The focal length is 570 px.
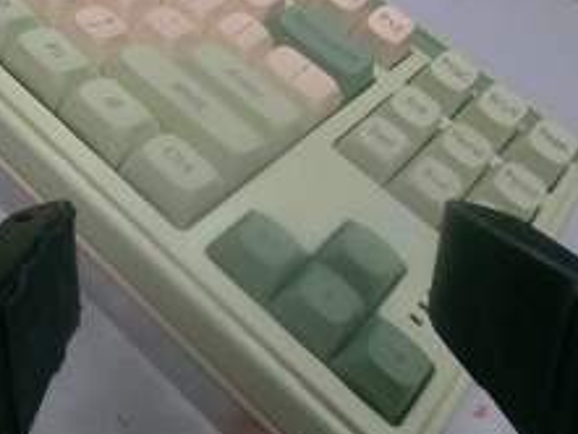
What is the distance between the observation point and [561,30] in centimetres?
36.0

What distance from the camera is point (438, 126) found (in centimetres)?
18.9

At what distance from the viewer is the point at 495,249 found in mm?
89

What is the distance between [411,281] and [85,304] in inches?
3.29

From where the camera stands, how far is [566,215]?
0.191 metres

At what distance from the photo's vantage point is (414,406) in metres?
0.131

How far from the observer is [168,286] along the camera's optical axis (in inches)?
5.12

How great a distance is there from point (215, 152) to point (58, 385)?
6.8 cm

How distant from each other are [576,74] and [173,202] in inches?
10.86

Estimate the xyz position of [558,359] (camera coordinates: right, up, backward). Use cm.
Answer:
(3.4, -1.8, -7.7)

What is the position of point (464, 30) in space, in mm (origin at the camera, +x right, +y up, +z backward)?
(90, 98, -313)

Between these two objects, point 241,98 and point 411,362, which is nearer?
point 411,362

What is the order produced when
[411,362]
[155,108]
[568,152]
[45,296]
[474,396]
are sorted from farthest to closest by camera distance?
1. [568,152]
2. [474,396]
3. [155,108]
4. [411,362]
5. [45,296]

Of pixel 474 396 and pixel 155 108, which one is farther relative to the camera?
pixel 474 396

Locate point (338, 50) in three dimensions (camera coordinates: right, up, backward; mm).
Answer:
(15, 53, -186)

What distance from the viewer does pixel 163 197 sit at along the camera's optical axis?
0.135 meters

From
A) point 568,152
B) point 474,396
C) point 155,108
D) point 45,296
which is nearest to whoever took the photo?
point 45,296

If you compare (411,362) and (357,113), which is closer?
(411,362)

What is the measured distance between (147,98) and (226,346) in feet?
0.227

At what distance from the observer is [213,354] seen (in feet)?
0.431

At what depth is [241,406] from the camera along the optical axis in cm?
13.5

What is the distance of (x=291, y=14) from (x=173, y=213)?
89mm

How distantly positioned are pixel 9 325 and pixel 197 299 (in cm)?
6.6
